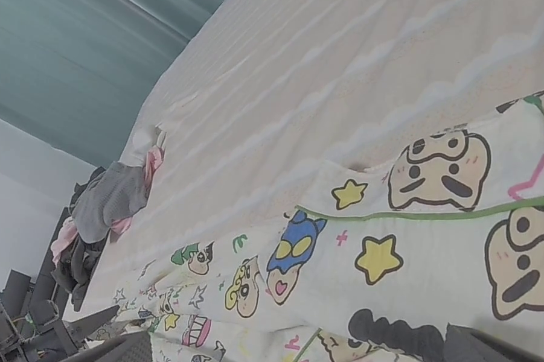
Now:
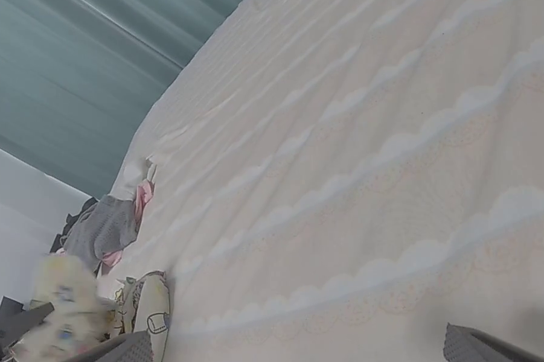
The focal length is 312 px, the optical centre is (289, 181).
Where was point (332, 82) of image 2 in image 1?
[356, 36]
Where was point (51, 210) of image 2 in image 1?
[59, 183]
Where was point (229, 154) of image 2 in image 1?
[245, 114]
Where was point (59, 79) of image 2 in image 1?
[66, 52]
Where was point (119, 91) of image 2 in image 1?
[127, 63]
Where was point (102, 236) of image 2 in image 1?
[111, 203]
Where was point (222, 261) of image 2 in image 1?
[240, 219]
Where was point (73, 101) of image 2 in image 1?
[81, 74]
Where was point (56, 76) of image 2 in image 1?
[63, 49]
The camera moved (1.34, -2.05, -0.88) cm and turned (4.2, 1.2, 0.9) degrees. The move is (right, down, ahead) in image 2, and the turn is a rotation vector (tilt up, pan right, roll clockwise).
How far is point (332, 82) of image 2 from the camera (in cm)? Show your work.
Same point in image 1: (356, 36)
Lens distortion: too large to triangulate
Depth ~ 29.8 cm
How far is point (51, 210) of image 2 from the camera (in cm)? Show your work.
Same point in image 1: (59, 183)
Lens distortion: too large to triangulate
Depth ~ 221.9 cm
